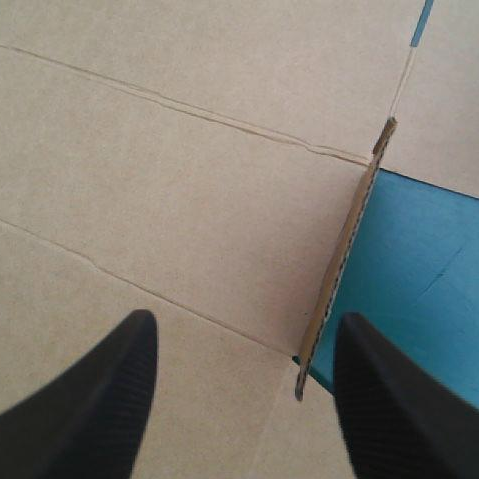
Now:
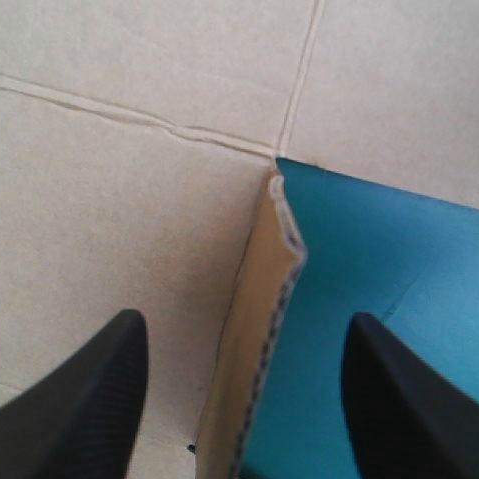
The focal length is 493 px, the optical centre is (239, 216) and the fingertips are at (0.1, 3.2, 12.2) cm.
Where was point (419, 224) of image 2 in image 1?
[461, 214]
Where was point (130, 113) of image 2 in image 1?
[284, 137]
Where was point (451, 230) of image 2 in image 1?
out of view
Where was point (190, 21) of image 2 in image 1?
[327, 88]
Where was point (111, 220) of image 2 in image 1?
[263, 199]
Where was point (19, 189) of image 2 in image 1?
[210, 178]
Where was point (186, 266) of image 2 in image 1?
[306, 230]
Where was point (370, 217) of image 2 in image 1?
[429, 207]
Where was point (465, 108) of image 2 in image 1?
out of view
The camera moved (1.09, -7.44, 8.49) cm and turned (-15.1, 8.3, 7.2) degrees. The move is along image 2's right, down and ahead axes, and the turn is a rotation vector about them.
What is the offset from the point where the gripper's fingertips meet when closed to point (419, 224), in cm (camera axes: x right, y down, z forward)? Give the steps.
Same point in image 1: (461, 214)
Lens distortion: small
With the camera's turn undone = (461, 214) rotated by (15.1, -8.3, -7.2) degrees = (377, 61)
Shift in y = 61 − 224 = -163 px
Pixels from centre = 61 − 216 = -155 px
Depth = (focal length × move down − pixels from centre × move ahead) ÷ shift = (493 × (-7.44) − (-155) × 8.49) ÷ (-163) = (-3667.92 − (-1315.95)) ÷ (-163) = -2351.97 ÷ (-163) = 14.4 cm
Right of the camera = (x − centre x) × depth ÷ focal length = (419 − 239) × 14.4 ÷ 493 = 5.3 cm
Down from the camera = (y − centre y) × depth ÷ focal length = (224 − 216) × 14.4 ÷ 493 = 0.2 cm
Offset = (right, down, depth) − fingertips = (5.3, 0.2, 14.4) − (0.1, 3.2, 12.2) = (5.2, -3.0, 2.2) cm
Would the fingertips close on that exact spot? no
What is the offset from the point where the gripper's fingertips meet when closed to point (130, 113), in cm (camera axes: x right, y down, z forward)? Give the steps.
Same point in image 1: (284, 137)
Lens distortion: small
With the camera's turn undone = (284, 137) rotated by (15.1, -8.3, -7.2) degrees = (193, -6)
Shift in y = -6 − 113 = -119 px
Pixels from centre = -6 − 216 = -222 px
Depth = (focal length × move down − pixels from centre × move ahead) ÷ shift = (493 × (-7.44) − (-222) × 8.49) ÷ (-119) = (-3667.92 − (-1884.78)) ÷ (-119) = -1783.14 ÷ (-119) = 15.0 cm
Right of the camera = (x − centre x) × depth ÷ focal length = (130 − 239) × 15.0 ÷ 493 = -3.3 cm
Down from the camera = (y − centre y) × depth ÷ focal length = (113 − 216) × 15.0 ÷ 493 = -3.1 cm
Offset = (right, down, depth) − fingertips = (-3.3, -3.1, 15.0) − (0.1, 3.2, 12.2) = (-3.4, -6.3, 2.8) cm
Would the fingertips close on that exact spot? no
